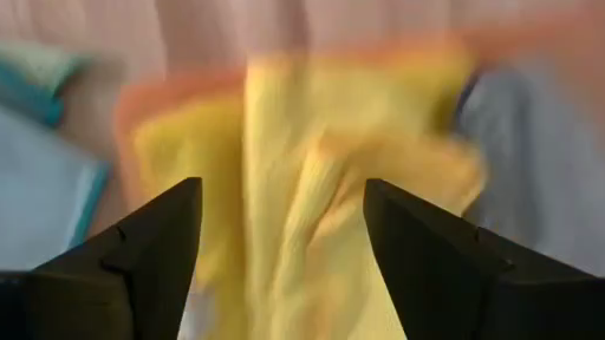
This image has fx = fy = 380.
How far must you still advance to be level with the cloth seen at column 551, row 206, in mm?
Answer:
around 102 mm
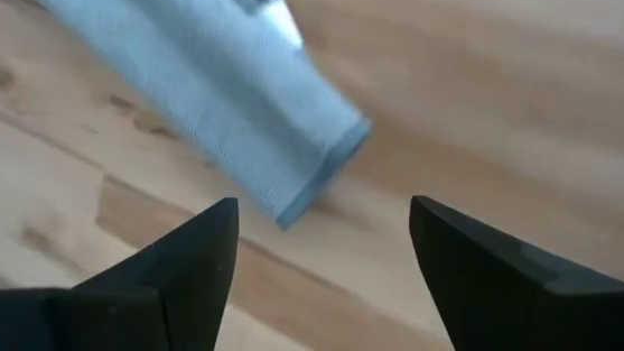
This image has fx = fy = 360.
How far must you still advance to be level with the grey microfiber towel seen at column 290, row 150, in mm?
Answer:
around 39 mm
